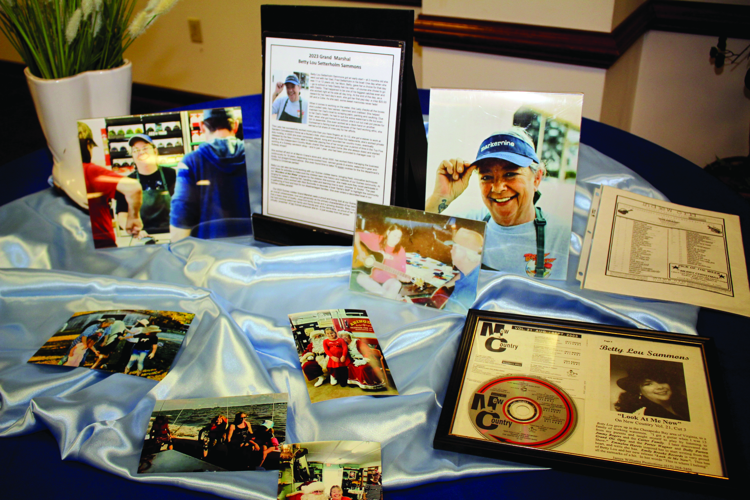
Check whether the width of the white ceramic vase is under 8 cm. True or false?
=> false
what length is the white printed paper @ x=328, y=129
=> roughly 26.5 cm
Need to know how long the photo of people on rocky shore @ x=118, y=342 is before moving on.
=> roughly 19.0 cm
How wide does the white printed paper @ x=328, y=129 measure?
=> roughly 18.9 cm
